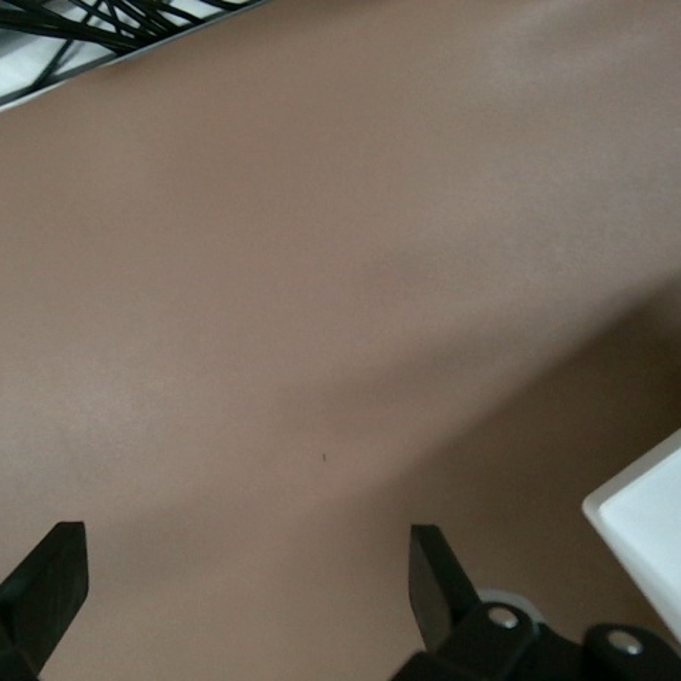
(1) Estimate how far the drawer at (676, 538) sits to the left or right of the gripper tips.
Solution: 16.8 centimeters right.
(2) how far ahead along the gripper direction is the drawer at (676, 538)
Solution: 5.3 centimeters.
